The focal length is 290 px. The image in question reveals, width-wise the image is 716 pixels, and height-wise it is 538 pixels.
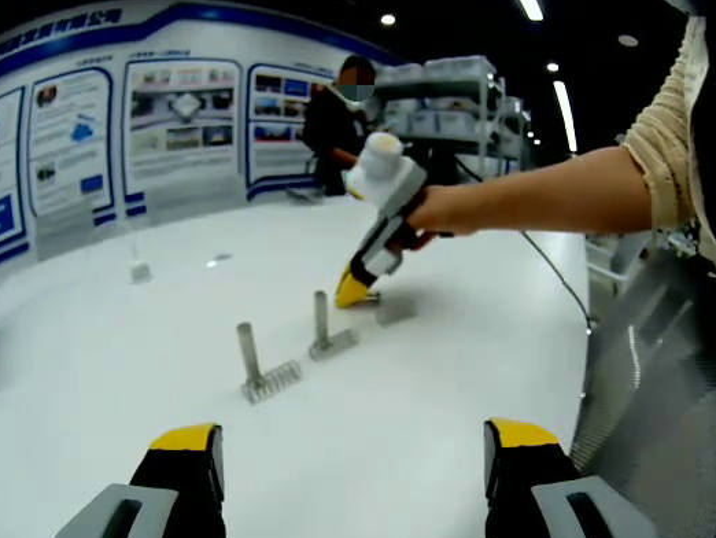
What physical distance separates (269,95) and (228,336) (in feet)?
8.075

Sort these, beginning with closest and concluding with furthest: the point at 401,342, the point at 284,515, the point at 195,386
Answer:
the point at 284,515 → the point at 195,386 → the point at 401,342

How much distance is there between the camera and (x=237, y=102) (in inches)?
75.36

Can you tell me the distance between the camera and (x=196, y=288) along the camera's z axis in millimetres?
393

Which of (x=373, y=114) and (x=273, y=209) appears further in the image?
(x=373, y=114)

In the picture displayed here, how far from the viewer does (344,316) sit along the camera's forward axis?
342 millimetres

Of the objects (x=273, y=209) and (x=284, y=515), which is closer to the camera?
(x=284, y=515)

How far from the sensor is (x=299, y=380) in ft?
0.770

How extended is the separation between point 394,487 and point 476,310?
0.272 meters

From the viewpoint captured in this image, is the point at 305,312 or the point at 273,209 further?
the point at 273,209

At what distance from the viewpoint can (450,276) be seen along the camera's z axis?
0.478 meters

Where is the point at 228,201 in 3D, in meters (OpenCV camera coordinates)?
(-0.532, -0.288, 1.099)

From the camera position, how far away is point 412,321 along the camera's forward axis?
13.17 inches

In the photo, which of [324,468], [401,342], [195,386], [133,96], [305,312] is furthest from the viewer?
[133,96]

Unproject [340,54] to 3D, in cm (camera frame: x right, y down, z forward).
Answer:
(-15.2, -222.2, 240.2)

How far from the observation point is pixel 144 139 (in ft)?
4.877

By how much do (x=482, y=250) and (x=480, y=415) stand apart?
1.689 feet

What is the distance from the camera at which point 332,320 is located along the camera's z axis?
1.091 feet

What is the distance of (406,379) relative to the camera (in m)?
0.240

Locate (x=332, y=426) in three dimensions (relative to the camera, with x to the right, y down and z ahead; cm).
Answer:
(-1.8, 11.4, 19.0)

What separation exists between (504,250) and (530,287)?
24.0 centimetres

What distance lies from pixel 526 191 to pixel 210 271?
48.2cm

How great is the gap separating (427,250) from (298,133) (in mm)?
2277
